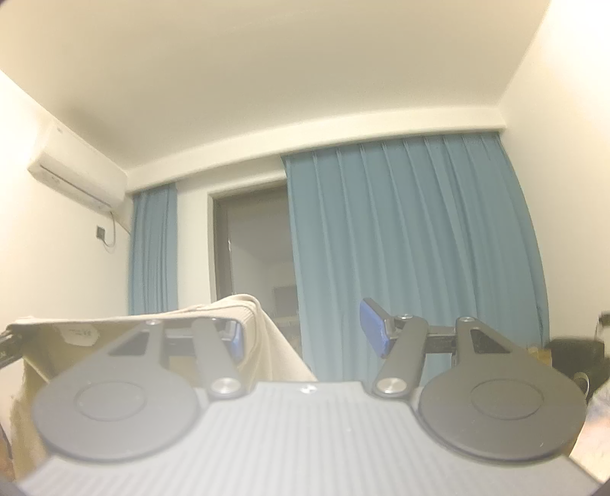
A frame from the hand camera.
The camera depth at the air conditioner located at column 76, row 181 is 1.35 m.
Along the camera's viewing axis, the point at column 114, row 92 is 1.27 m out.
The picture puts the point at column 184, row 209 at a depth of 2.13 m.
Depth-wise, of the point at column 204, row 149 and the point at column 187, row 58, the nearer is the point at column 187, row 58.
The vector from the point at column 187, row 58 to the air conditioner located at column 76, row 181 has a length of 1.06 m.
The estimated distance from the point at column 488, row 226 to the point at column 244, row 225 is 1.80 m.
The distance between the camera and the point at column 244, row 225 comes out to 2.16 m.
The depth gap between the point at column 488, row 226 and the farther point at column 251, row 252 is 0.44 m.
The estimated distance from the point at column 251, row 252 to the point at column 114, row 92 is 1.52 m.
